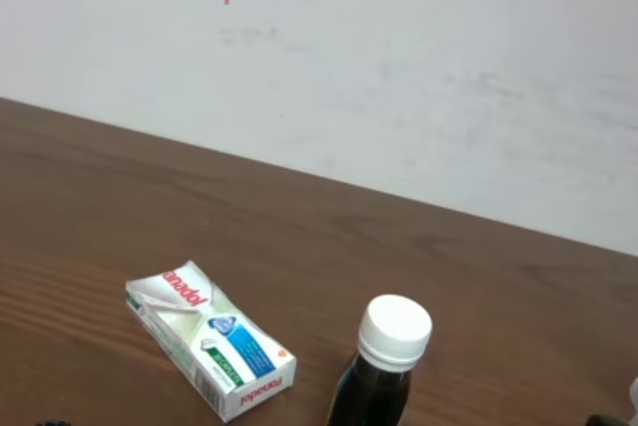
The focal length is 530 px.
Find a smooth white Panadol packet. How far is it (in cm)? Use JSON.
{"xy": [235, 363], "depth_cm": 29.5}
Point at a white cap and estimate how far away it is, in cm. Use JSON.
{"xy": [397, 321], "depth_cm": 22.2}
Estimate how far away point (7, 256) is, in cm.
38.6
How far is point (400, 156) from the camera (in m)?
0.588
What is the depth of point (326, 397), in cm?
33.0
